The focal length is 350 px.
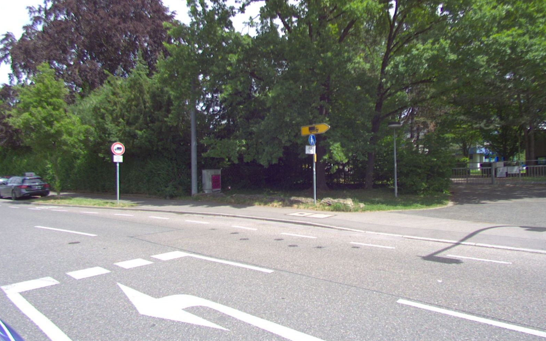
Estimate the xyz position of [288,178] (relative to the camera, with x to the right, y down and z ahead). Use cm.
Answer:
(105, 51, 2304)

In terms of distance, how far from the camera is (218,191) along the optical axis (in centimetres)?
2001

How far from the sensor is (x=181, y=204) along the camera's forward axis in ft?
53.8

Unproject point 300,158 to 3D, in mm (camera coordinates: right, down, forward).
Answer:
(1644, -667, 20571)

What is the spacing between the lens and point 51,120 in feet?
60.2

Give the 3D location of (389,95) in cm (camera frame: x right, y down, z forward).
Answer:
(638, -396, 1865)

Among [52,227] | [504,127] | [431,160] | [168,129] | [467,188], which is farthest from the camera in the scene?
[504,127]

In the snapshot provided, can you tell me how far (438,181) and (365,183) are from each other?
388cm

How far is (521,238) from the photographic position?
7.43 meters

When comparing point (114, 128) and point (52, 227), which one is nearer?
point (52, 227)

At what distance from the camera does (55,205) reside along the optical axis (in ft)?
58.7

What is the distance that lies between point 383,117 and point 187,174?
445 inches

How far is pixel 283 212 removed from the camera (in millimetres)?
12299

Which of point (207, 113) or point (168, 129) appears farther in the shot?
point (207, 113)

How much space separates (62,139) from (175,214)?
947cm

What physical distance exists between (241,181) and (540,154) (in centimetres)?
3529

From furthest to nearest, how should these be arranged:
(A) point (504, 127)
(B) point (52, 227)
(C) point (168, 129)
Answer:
(A) point (504, 127) → (C) point (168, 129) → (B) point (52, 227)

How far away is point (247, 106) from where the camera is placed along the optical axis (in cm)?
1909

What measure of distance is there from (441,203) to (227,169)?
475 inches

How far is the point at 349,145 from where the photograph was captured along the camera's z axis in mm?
15278

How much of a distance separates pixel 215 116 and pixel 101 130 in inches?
277

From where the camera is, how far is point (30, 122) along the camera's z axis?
715 inches

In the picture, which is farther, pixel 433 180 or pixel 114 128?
pixel 114 128
